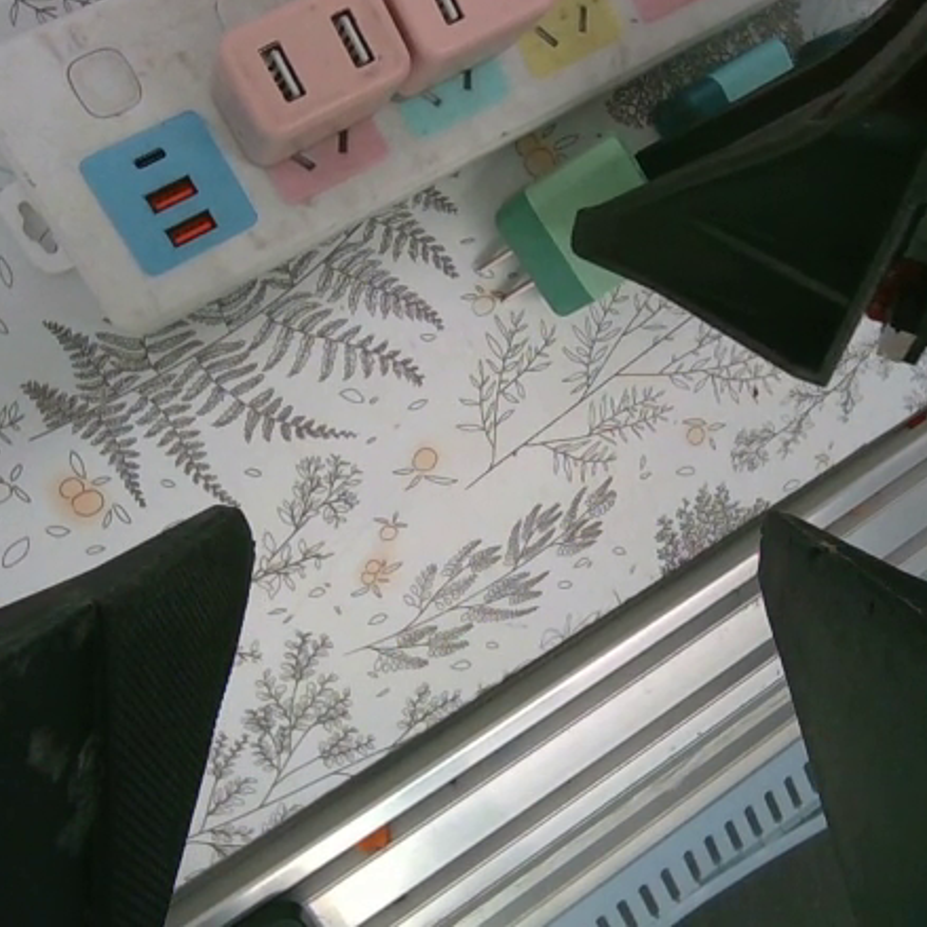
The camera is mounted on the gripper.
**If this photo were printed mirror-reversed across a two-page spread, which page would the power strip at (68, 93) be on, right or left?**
Right.

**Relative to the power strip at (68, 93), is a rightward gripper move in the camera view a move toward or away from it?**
Away from.

